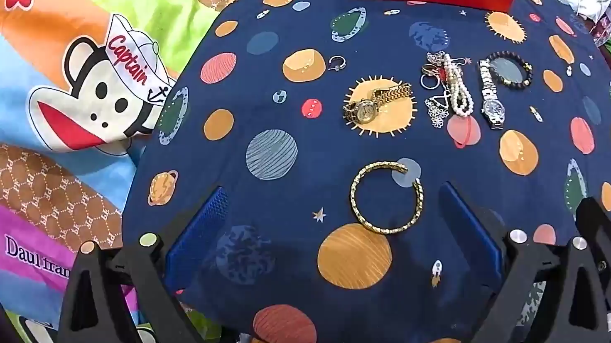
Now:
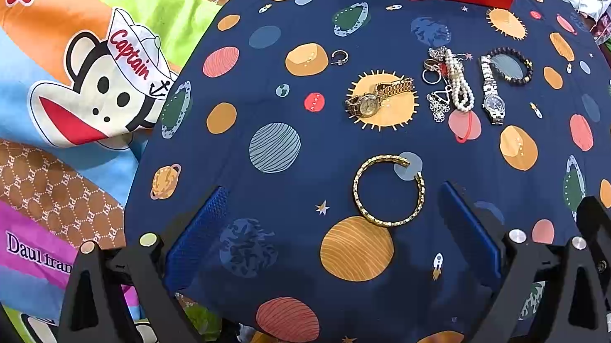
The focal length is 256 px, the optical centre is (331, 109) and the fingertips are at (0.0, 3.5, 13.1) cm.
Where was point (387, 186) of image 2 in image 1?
[385, 193]
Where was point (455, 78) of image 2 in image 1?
[453, 83]
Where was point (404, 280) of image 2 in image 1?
[403, 287]
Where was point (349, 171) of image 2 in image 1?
[346, 178]
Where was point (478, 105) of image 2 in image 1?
[477, 109]
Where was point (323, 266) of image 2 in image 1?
[321, 274]
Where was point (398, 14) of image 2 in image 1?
[396, 19]
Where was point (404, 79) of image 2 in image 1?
[402, 85]
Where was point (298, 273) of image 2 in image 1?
[295, 279]
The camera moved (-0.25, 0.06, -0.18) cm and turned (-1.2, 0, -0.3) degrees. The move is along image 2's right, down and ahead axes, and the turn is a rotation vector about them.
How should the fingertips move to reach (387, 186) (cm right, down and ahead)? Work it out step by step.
In image 1: (385, 193)
Lens distortion: small
Without the rotation = (385, 193) rotated by (1.2, 0, 0.3) degrees = (384, 187)
Shift in x = 384 - 387 = -3 px, too small to triangulate
Depth: about 19.6 cm
Right of the camera: about 4.5 cm
Down from the camera: about 6.2 cm
From the fingertips = (right, down, depth) - fingertips = (4.5, 6.2, 19.6) - (0.0, 3.5, 13.1) = (4.5, 2.7, 6.5) cm
Between the fingers? no
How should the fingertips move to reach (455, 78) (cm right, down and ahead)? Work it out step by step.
In image 1: (453, 83)
Lens distortion: small
Without the rotation = (453, 83) rotated by (1.2, 0, 0.3) degrees = (453, 78)
Shift in x = 453 - 455 = -2 px, too small to triangulate
Depth: about 23.7 cm
Right of the camera: about 12.5 cm
Down from the camera: about -3.2 cm
From the fingertips = (right, down, depth) - fingertips = (12.5, -3.2, 23.7) - (0.0, 3.5, 13.1) = (12.5, -6.7, 10.6) cm
Between the fingers? no
